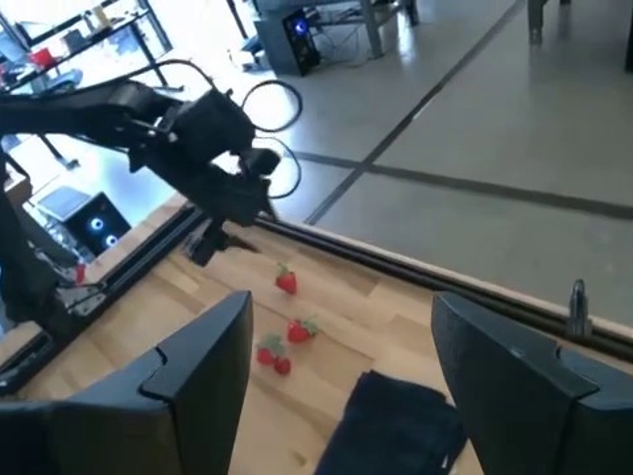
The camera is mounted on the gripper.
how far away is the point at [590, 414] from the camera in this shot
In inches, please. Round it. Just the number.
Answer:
2
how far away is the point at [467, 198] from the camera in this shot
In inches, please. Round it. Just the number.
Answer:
79
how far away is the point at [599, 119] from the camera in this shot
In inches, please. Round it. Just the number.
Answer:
82
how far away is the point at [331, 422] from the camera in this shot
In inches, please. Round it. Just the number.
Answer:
20
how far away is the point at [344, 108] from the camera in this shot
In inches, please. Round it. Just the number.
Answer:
120
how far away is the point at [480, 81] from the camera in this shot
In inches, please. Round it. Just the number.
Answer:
106
